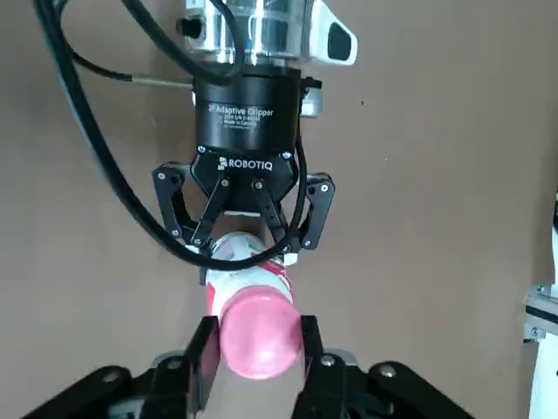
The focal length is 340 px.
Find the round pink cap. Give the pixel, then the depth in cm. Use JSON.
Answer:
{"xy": [261, 326], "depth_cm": 16.0}

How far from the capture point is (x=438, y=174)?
408 millimetres

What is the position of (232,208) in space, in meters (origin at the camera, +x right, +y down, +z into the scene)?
(-0.033, -0.002, 0.236)

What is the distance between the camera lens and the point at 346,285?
386 mm

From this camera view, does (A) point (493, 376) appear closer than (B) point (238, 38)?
No

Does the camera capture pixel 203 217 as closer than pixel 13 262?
Yes

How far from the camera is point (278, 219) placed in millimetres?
241

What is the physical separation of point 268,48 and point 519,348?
49.8cm

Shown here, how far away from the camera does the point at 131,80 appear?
0.323 metres

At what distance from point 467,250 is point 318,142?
0.774 feet

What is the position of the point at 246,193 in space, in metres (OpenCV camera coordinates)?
(-0.023, -0.012, 0.231)

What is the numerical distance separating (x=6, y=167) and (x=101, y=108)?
0.098 meters

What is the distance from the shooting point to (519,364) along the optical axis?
0.448 m

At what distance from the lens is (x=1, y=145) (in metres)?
0.301

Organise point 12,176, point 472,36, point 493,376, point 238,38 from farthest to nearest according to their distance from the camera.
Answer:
point 493,376 → point 472,36 → point 12,176 → point 238,38

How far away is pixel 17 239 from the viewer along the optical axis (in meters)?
0.307

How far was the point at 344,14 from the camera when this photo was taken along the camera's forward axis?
0.373 metres

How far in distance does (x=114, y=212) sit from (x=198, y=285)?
10.9 centimetres
